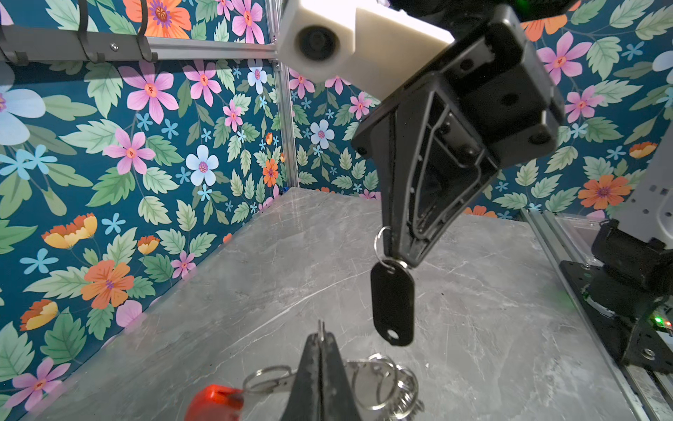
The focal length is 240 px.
From where this photo was taken, how far away is the spot at (305, 366) (cm)?
Answer:
7.5 centimetres
From the camera's point of view, how much farther is the keys located at (393, 302) than the disc located at (358, 370) (cm)?
Answer:
4.5 centimetres
So which is further, the spot at (324, 363) or the spot at (553, 407)?
Answer:
The spot at (553, 407)
Compare the spot at (330, 269) with the spot at (551, 396): which one is closer to the camera?
Answer:
The spot at (551, 396)
I'd like to know the distance between the spot at (452, 131) and the keys located at (393, 302). Answer in cm.
Answer:
8.9 centimetres
distance the spot at (324, 363) and the disc located at (358, 370)
Answer in cm.
Answer:
1.2 centimetres
